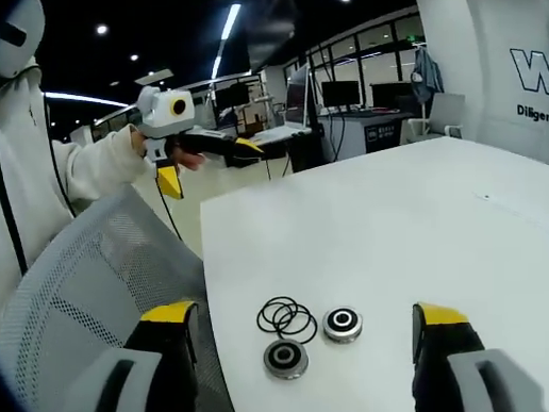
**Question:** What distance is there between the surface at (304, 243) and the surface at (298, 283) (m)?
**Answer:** 0.09

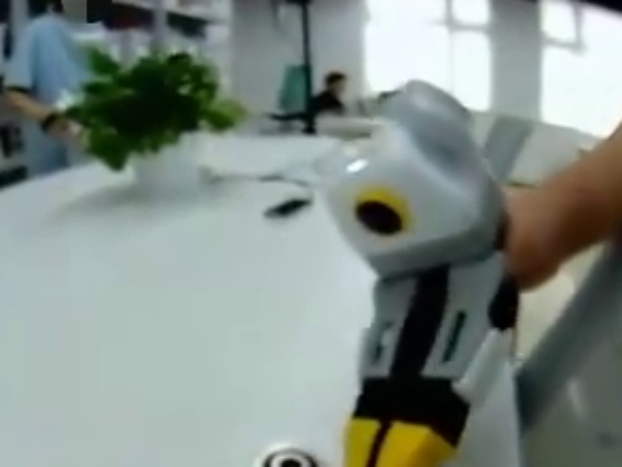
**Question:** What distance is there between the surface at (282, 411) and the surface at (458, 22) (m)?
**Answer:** 5.38

